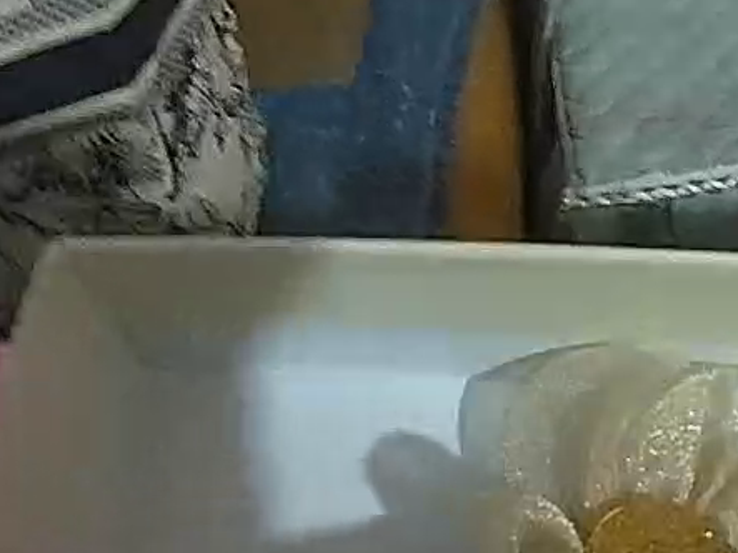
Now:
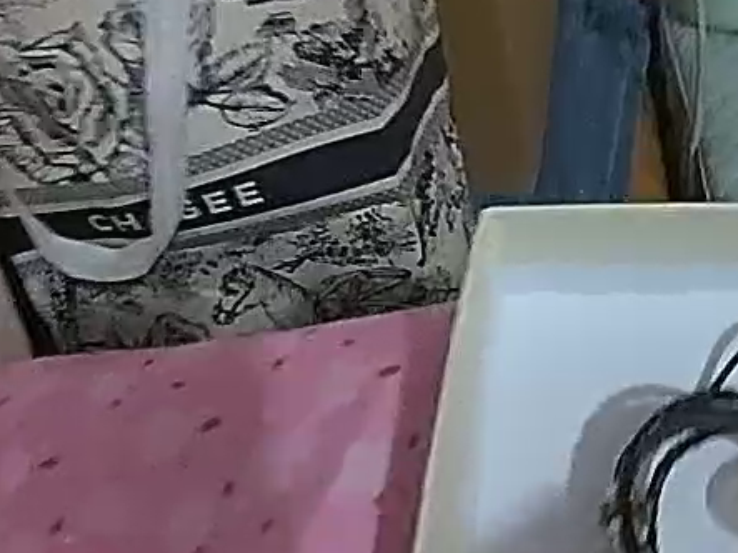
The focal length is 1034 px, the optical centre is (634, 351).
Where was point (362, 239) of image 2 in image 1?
[97, 166]
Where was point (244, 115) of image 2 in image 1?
out of view
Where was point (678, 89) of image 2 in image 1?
out of view
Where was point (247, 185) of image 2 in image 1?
out of view
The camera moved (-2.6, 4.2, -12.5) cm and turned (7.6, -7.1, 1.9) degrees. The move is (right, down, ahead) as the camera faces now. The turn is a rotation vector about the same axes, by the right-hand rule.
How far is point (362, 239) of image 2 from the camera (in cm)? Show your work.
Same point in image 1: (97, 166)
Lens distortion: too large to triangulate
Depth ≈ 51.4 cm
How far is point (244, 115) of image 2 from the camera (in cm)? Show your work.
Same point in image 1: out of view, so can't triangulate
Depth ≈ 45.2 cm
